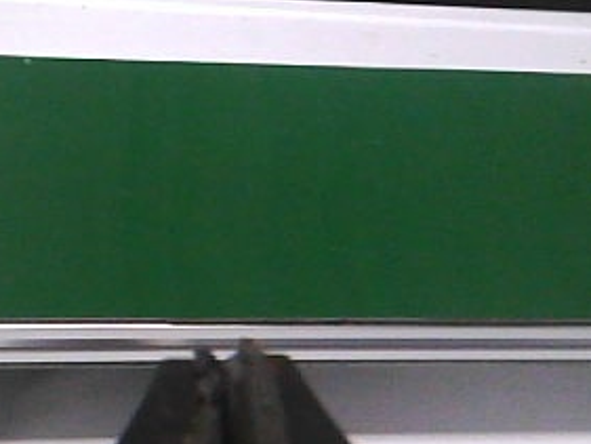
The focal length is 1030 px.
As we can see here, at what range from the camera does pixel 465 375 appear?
0.453 metres

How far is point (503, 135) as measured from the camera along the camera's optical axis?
456 mm

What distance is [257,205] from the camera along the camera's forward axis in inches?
15.85

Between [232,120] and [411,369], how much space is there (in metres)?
0.131

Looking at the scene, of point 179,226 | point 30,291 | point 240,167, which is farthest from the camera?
point 240,167

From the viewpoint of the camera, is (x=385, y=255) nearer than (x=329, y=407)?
Yes

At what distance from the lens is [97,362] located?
35.8 centimetres

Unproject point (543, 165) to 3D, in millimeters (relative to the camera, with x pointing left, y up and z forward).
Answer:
(-105, 24, 446)

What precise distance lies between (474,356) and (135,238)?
13.2 centimetres

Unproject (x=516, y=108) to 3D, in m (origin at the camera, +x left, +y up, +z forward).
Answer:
(-0.099, 0.051, 0.471)

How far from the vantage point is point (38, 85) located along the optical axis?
0.431 m

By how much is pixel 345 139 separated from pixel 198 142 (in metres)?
0.063

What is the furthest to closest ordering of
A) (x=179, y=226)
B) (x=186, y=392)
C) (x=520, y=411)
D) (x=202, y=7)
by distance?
(x=202, y=7) → (x=520, y=411) → (x=179, y=226) → (x=186, y=392)

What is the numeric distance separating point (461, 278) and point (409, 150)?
72 mm

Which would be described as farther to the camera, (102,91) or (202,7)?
(202,7)

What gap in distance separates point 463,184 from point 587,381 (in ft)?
0.347

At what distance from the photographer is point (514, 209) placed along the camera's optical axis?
423 mm

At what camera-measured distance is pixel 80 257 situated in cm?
36.9

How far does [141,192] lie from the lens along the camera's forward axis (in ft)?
1.302

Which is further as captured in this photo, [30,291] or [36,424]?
[36,424]

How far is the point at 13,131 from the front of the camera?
41.0 cm

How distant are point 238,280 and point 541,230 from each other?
0.126 metres

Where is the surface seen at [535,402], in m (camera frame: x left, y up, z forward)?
(-0.100, -0.076, 0.447)
